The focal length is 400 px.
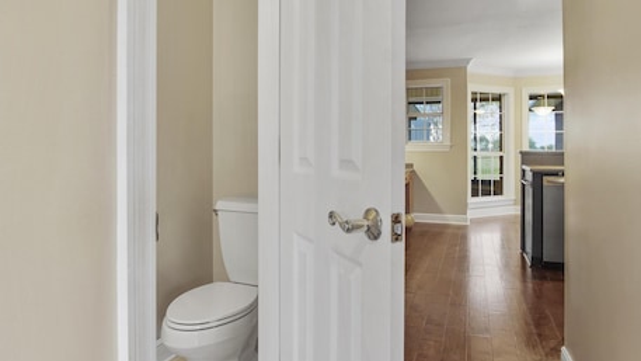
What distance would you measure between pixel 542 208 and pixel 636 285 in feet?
8.79

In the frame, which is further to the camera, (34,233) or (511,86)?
(511,86)

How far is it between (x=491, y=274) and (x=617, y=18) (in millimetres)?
2785

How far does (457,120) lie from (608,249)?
16.3 feet

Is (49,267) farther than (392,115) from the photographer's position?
No

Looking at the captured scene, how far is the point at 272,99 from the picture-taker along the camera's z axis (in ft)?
4.18

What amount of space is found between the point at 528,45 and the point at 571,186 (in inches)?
155

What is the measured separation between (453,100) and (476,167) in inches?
52.5

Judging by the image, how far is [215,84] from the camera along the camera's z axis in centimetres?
232

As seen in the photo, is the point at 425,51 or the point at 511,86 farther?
the point at 511,86

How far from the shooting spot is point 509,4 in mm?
3651

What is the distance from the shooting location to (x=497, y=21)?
4146 mm

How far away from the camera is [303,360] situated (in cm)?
121

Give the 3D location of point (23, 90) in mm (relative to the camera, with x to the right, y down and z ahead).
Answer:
(-458, -140, 613)

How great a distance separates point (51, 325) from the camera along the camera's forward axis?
68 cm

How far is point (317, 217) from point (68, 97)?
0.66m

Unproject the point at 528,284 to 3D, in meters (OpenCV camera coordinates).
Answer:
(1.69, 0.83, 3.30)

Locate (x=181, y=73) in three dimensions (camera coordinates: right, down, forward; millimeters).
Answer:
(-740, -573, 2105)

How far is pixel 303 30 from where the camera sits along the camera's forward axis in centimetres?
115

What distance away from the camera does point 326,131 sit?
1.07 meters

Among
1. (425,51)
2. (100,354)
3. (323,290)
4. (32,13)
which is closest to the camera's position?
(32,13)

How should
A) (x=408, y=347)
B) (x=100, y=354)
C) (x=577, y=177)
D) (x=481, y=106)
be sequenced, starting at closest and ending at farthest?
(x=100, y=354)
(x=577, y=177)
(x=408, y=347)
(x=481, y=106)

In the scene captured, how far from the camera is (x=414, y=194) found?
20.9 feet
